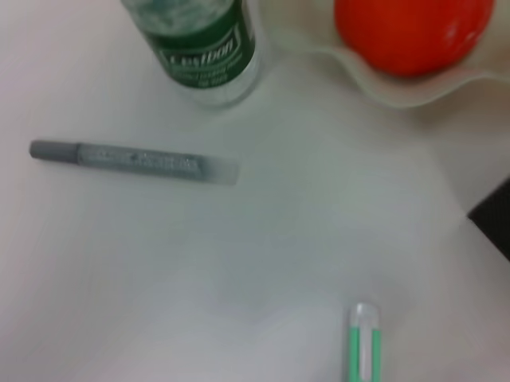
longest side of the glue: 13.2 cm
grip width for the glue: 1.5 cm
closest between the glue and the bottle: the bottle
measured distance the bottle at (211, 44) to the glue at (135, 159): 9.1 cm
